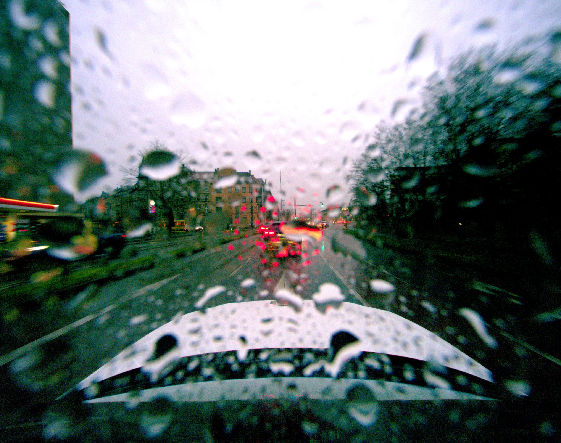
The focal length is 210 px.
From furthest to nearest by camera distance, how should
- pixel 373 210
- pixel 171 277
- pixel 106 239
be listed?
pixel 373 210
pixel 106 239
pixel 171 277

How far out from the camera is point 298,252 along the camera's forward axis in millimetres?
9301

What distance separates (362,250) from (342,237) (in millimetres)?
19960

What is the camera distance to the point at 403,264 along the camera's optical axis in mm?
7557

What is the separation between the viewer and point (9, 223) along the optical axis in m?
24.4

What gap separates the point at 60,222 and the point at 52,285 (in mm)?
47587

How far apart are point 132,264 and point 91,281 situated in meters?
1.65

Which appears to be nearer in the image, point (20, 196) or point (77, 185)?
point (20, 196)

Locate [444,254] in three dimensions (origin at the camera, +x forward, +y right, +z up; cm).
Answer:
(825, 631, -134)

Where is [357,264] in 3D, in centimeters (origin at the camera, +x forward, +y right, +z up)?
(756, 265, -158)

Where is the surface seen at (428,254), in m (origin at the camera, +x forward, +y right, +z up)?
(8.98, 6.17, -1.43)

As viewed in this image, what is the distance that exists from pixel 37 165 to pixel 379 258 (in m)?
51.9

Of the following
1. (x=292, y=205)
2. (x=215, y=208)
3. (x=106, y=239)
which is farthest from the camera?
(x=215, y=208)

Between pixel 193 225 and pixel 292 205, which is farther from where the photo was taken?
pixel 193 225

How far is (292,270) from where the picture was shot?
9130 mm

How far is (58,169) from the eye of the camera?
3728 cm

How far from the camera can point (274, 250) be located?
30.9 feet

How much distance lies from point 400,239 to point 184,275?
13929 mm

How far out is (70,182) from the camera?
39250 mm

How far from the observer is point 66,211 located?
3846 cm

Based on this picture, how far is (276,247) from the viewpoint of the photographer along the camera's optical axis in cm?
936

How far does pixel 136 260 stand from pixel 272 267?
206 inches

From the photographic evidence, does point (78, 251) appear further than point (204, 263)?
Yes
